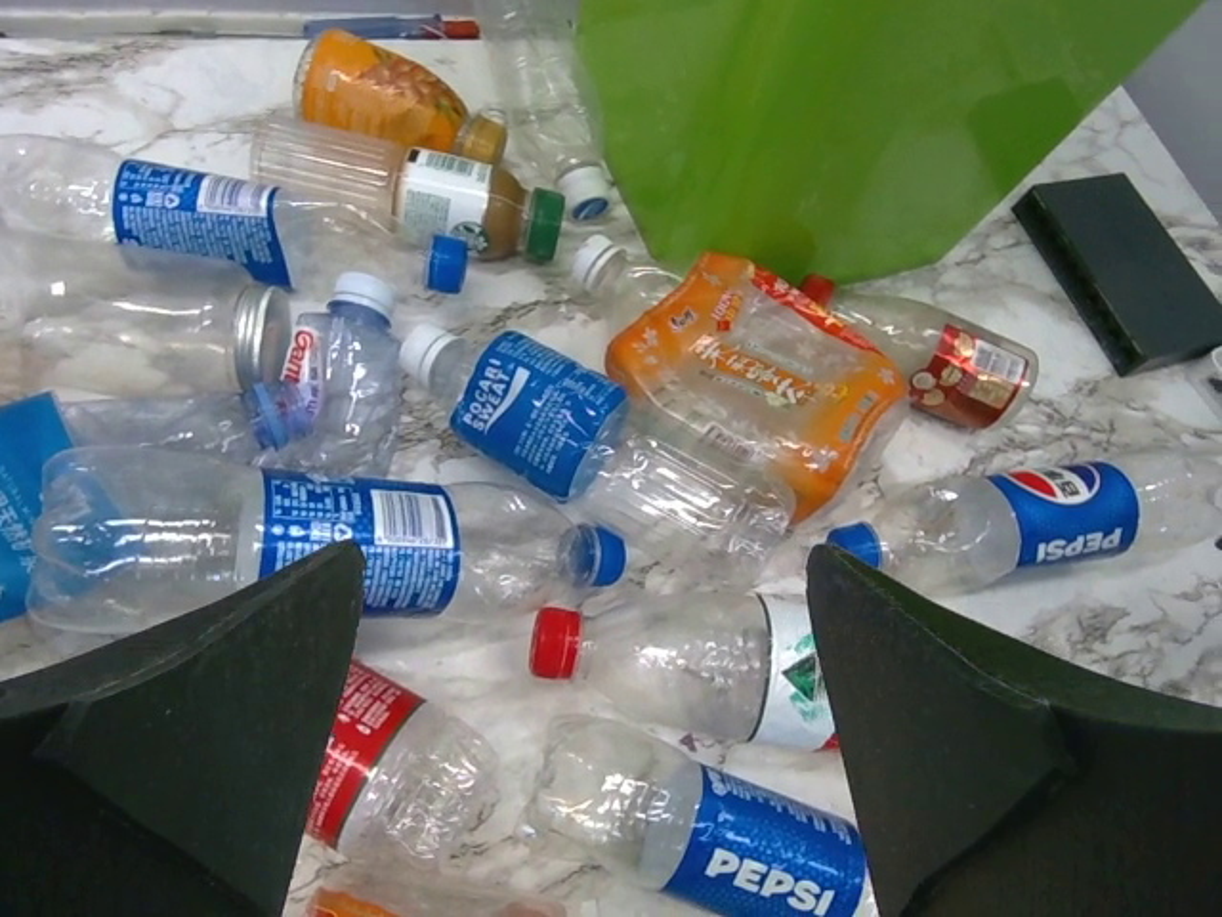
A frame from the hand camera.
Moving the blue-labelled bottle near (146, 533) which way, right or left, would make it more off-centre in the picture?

left

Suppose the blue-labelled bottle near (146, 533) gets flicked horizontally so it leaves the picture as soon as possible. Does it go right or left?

left

